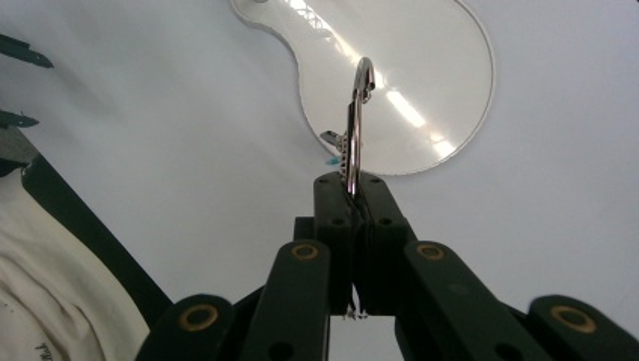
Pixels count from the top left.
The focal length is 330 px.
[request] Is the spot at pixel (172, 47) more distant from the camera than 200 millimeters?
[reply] yes
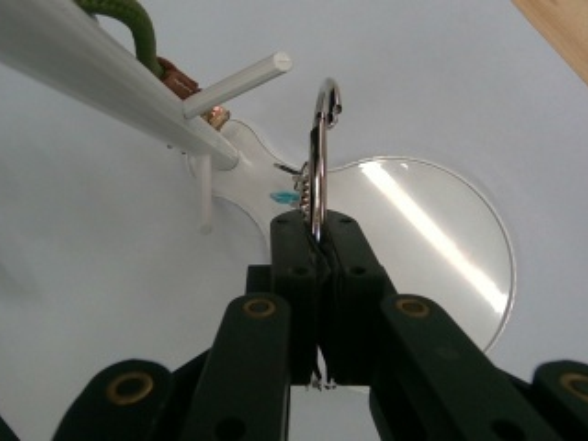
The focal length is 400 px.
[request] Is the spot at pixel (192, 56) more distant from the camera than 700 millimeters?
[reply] no
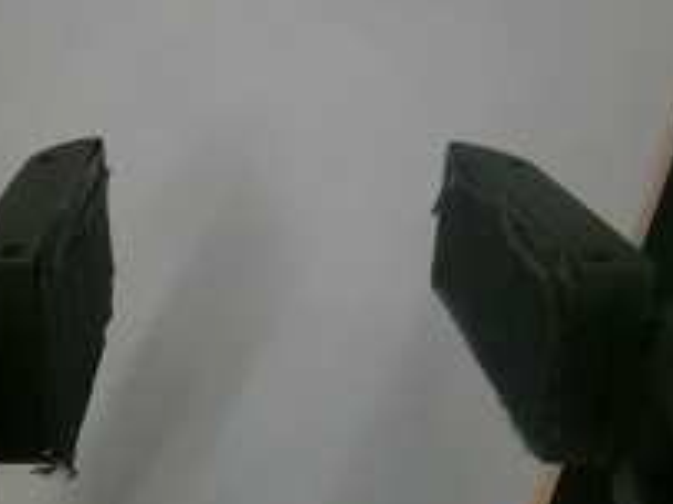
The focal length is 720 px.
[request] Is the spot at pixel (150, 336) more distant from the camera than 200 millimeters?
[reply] no
